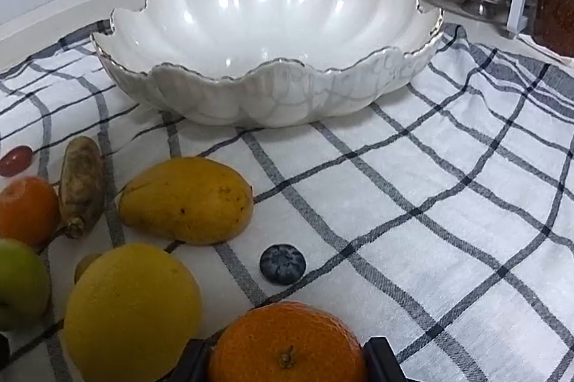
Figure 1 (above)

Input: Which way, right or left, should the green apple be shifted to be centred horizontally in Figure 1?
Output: Right
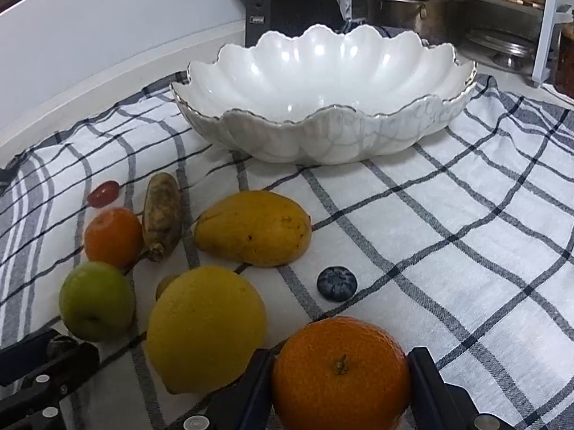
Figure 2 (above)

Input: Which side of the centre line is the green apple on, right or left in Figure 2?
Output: Left
